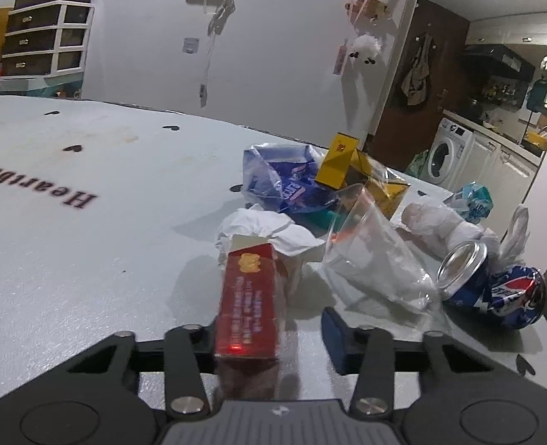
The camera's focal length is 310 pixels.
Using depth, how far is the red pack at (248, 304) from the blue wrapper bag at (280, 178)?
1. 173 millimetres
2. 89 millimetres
1
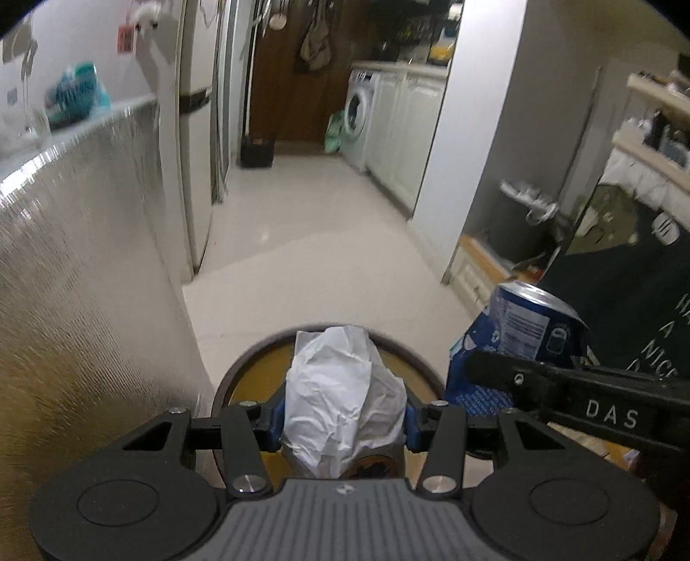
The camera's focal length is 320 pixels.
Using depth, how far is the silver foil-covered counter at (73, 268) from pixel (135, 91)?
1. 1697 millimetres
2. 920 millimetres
2
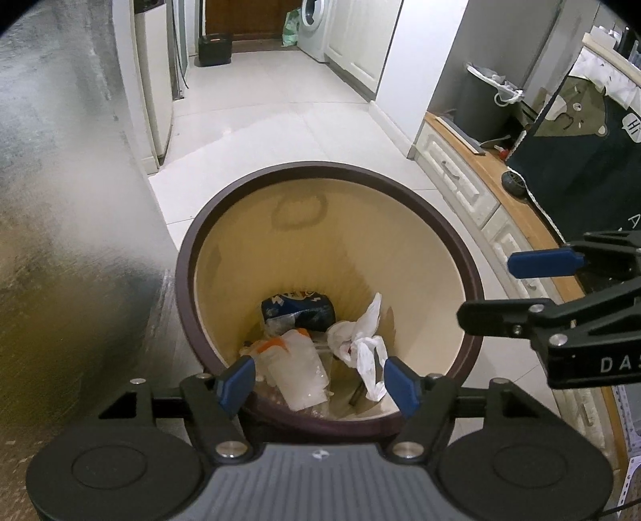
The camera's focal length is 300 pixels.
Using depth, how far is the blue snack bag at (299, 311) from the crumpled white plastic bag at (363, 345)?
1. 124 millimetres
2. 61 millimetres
1
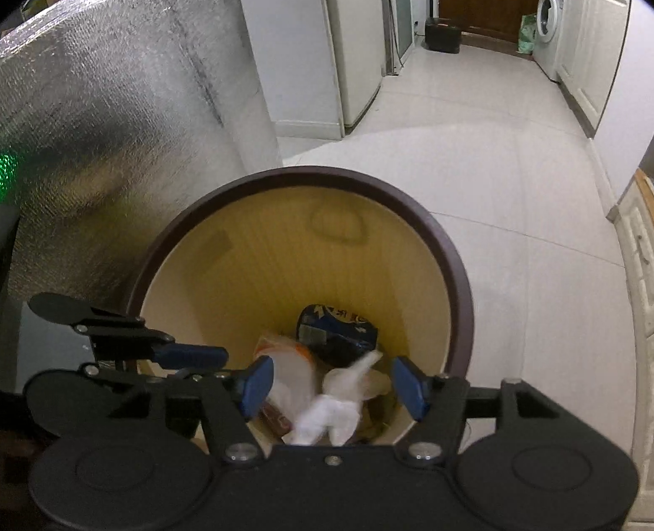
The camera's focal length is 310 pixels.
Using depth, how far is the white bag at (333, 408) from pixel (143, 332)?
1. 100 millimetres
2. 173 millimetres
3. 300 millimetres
2
